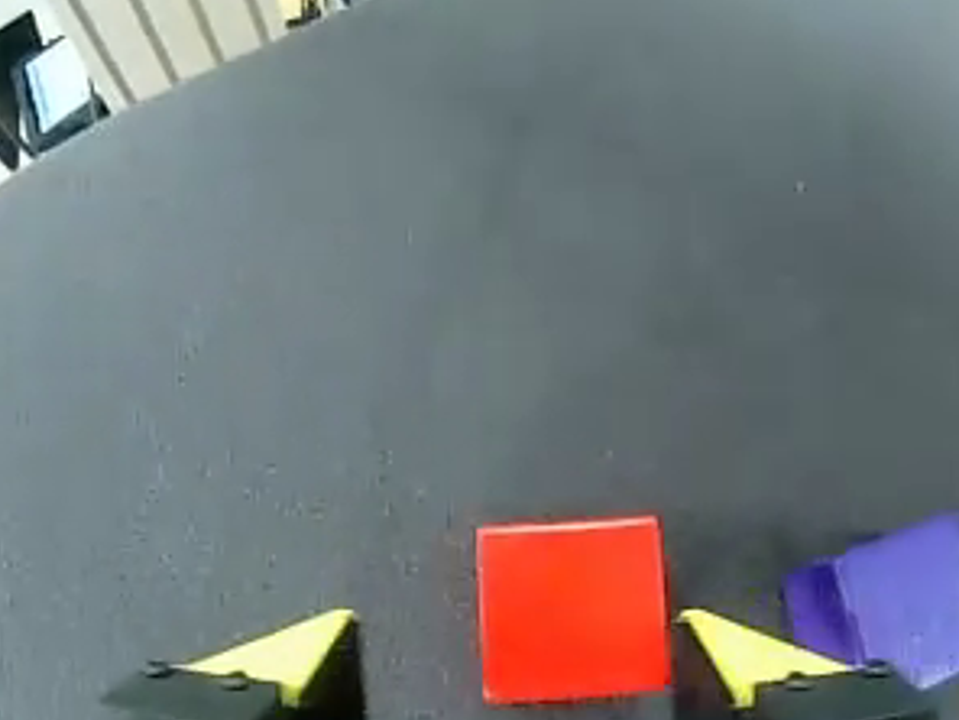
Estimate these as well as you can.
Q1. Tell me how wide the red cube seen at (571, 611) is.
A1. about 0.031 m

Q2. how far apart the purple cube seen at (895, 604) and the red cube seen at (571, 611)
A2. about 0.059 m

